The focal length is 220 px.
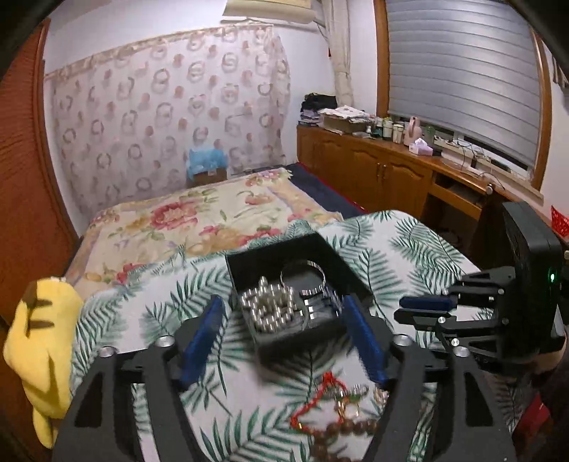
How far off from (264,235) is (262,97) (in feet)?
5.30

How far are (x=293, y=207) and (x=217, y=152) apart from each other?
3.973 ft

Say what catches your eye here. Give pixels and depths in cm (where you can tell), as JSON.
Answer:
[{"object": "yellow plush toy", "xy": [38, 341]}, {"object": "floral quilt", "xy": [199, 220], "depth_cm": 98.3}, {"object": "black box", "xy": [274, 250], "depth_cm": 28.1}, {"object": "palm-leaf cloth", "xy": [402, 248], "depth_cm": 34.7}]

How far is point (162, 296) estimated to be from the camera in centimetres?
27.1

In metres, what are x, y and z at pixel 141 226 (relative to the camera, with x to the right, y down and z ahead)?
(-0.725, -0.078, 0.946)

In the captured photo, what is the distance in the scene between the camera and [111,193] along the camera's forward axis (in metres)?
1.52

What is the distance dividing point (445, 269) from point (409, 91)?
178.8 centimetres

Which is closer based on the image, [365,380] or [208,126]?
[365,380]

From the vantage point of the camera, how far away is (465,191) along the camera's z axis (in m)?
0.94

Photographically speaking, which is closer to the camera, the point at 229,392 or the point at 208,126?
the point at 229,392

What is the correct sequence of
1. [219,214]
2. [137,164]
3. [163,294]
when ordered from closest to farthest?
1. [163,294]
2. [219,214]
3. [137,164]

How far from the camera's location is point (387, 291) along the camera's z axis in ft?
0.91

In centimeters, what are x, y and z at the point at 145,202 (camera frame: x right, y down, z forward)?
(-85.6, -24.7, 114.9)

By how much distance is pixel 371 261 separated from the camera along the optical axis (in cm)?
32.6

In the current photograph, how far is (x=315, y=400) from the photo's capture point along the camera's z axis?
169mm

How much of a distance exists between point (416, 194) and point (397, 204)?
0.602 ft

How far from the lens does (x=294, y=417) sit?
15.3 cm

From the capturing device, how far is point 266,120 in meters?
1.88
